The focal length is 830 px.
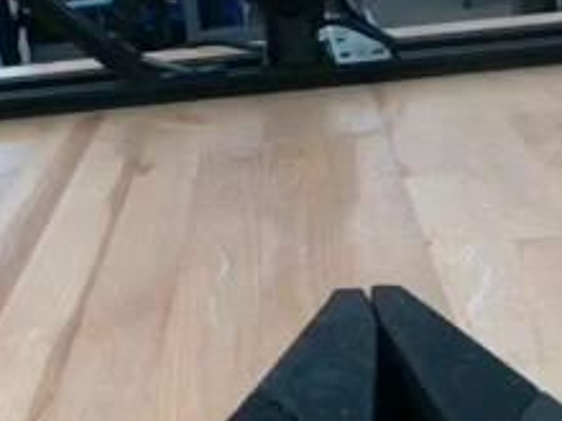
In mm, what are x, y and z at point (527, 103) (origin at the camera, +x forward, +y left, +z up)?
(657, -197, 86)

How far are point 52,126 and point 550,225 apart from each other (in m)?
0.445

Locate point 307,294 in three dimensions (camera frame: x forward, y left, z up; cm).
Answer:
(43.4, -1.4, -4.4)

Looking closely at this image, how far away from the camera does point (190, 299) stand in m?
0.441

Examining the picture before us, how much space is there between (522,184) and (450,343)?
459 mm

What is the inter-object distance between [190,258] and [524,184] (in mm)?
216

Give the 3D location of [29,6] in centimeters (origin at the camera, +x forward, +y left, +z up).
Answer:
(70.8, 21.8, 17.7)

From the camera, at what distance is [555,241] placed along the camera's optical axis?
1.498 feet

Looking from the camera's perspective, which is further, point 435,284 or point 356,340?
point 435,284

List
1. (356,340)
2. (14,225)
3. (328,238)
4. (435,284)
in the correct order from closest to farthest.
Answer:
(356,340) < (435,284) < (328,238) < (14,225)

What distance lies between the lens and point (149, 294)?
0.451 meters

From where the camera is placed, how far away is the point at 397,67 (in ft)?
2.431

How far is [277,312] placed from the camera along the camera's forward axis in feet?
1.386

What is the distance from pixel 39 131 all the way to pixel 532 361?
494 mm

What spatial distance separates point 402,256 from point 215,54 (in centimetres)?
41.1

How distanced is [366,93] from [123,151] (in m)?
0.217

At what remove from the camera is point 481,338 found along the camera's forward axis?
38.4 centimetres

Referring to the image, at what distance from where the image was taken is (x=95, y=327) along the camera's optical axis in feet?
1.394

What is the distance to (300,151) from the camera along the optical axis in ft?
2.008

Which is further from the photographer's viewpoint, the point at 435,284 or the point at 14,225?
the point at 14,225

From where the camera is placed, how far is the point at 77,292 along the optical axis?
45.9 cm

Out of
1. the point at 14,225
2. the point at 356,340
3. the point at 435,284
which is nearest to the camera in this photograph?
the point at 356,340
